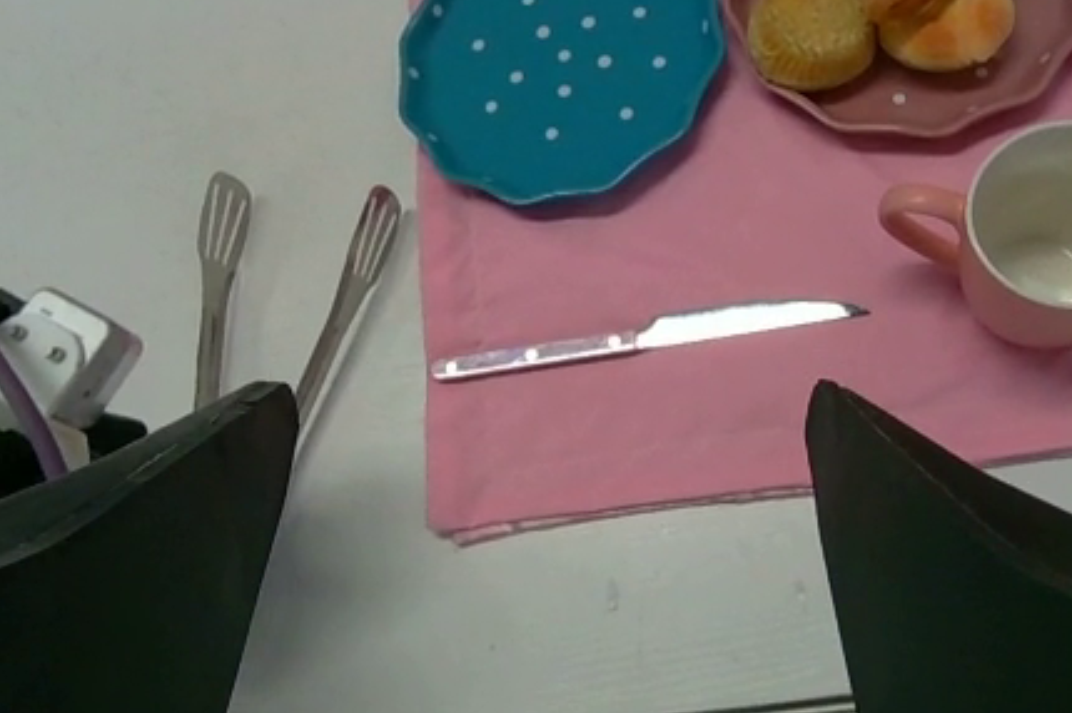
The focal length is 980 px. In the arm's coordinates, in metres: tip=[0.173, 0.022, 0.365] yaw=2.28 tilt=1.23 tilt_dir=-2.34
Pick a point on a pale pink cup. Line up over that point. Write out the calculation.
Pale pink cup: at (1063, 233)
Where the gripper would land: (764, 564)
Gap right in the image: about 0.150 m
Gap up in the image: about 0.147 m
Image right, in the arm's axes = (cos(yaw), sin(yaw)) = (cos(2.28), sin(2.28)) = (-0.651, 0.759)
Image up, in the arm's axes = (-sin(yaw), cos(yaw)) = (-0.759, -0.651)
Move = gap right * image right + gap up * image up = 0.150 * (-0.651, 0.759) + 0.147 * (-0.759, -0.651) = (-0.209, 0.018) m
Goal = tip + move = (0.173, 0.022) + (-0.209, 0.018) = (-0.036, 0.040) m
Distance to move = sqrt((-0.209)^2 + 0.018^2) = 0.210 m
Lined up already (within 0.02 m)? 0.210 >= 0.02, so no
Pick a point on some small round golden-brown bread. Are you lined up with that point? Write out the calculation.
Small round golden-brown bread: at (813, 28)
Where the gripper would land: (764, 564)
Gap right in the image: about 0.044 m
Gap up in the image: about 0.263 m
Image right, in the arm's axes = (cos(yaw), sin(yaw)) = (cos(2.28), sin(2.28)) = (-0.651, 0.759)
Image up, in the arm's axes = (-sin(yaw), cos(yaw)) = (-0.759, -0.651)
Move = gap right * image right + gap up * image up = 0.044 * (-0.651, 0.759) + 0.263 * (-0.759, -0.651) = (-0.228, -0.138) m
Goal = tip + move = (0.173, 0.022) + (-0.228, -0.138) = (-0.055, -0.116) m
Distance to move = sqrt((-0.228)^2 + (-0.138)^2) = 0.267 m
Lined up (within 0.02 m)? 0.267 >= 0.02, so no
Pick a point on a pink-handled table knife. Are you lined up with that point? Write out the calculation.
Pink-handled table knife: at (639, 340)
Where the gripper would land: (764, 564)
Gap right in the image: about -0.060 m
Gap up in the image: about 0.116 m
Image right, in the arm's axes = (cos(yaw), sin(yaw)) = (cos(2.28), sin(2.28)) = (-0.651, 0.759)
Image up, in the arm's axes = (-sin(yaw), cos(yaw)) = (-0.759, -0.651)
Move = gap right * image right + gap up * image up = -0.060 * (-0.651, 0.759) + 0.116 * (-0.759, -0.651) = (-0.049, -0.121) m
Goal = tip + move = (0.173, 0.022) + (-0.049, -0.121) = (0.124, -0.099) m
Distance to move = sqrt((-0.049)^2 + (-0.121)^2) = 0.131 m
Lined up (within 0.02 m)? 0.131 >= 0.02, so no
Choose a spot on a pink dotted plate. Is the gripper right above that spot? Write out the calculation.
Pink dotted plate: at (888, 108)
Where the gripper would land: (764, 564)
Gap right in the image: about 0.079 m
Gap up in the image: about 0.234 m
Image right, in the arm's axes = (cos(yaw), sin(yaw)) = (cos(2.28), sin(2.28)) = (-0.651, 0.759)
Image up, in the arm's axes = (-sin(yaw), cos(yaw)) = (-0.759, -0.651)
Move = gap right * image right + gap up * image up = 0.079 * (-0.651, 0.759) + 0.234 * (-0.759, -0.651) = (-0.229, -0.092) m
Goal = tip + move = (0.173, 0.022) + (-0.229, -0.092) = (-0.056, -0.070) m
Distance to move = sqrt((-0.229)^2 + (-0.092)^2) = 0.247 m
Lined up (within 0.02 m)? 0.247 >= 0.02, so no
